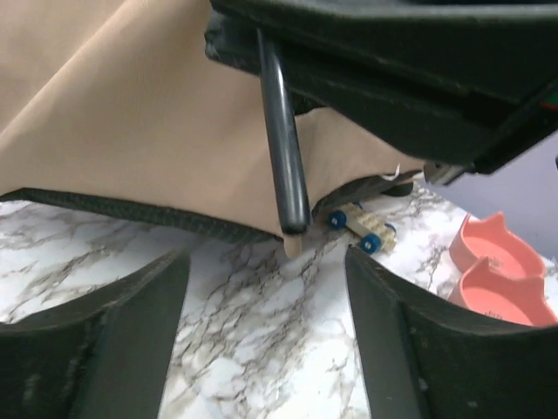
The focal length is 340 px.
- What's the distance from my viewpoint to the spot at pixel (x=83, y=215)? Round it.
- Looking through the camera, the spot at pixel (x=83, y=215) is about 45 centimetres away.
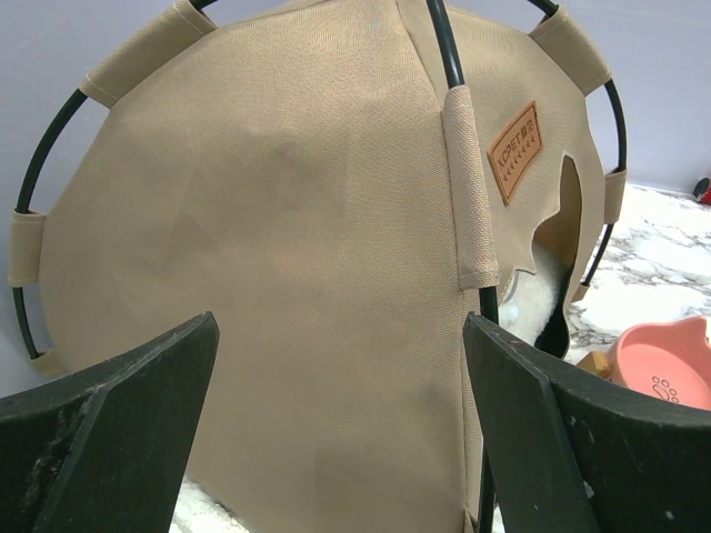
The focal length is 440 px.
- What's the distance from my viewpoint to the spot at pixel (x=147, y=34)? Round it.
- Looking through the camera, the spot at pixel (x=147, y=34) is about 21 centimetres away.
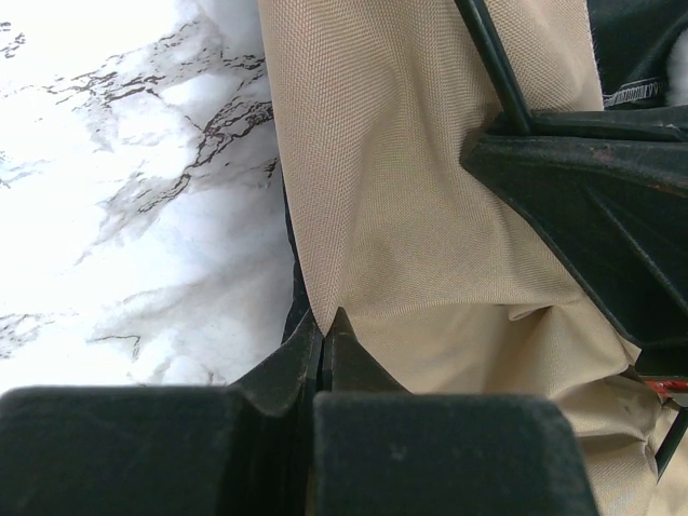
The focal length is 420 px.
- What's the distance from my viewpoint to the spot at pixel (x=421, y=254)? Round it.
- Looking through the camera, the spot at pixel (x=421, y=254) is about 16 centimetres away.
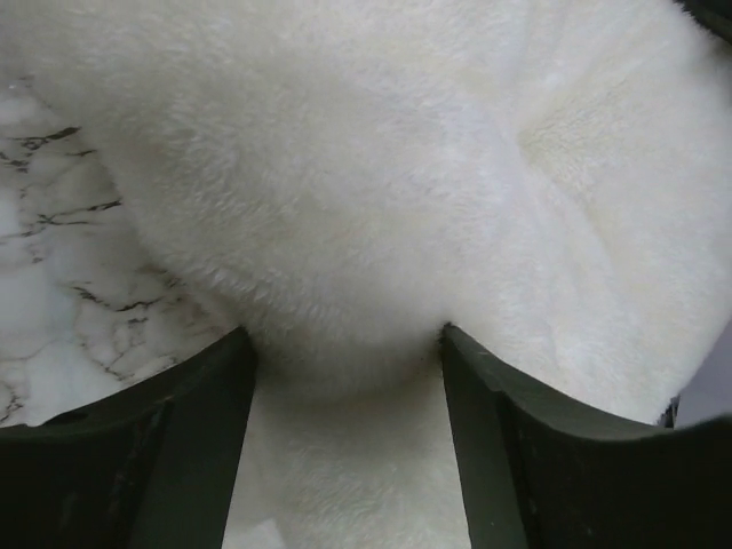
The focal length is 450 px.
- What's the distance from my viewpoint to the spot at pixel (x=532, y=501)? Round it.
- Looking through the camera, the spot at pixel (x=532, y=501) is about 7 centimetres away.
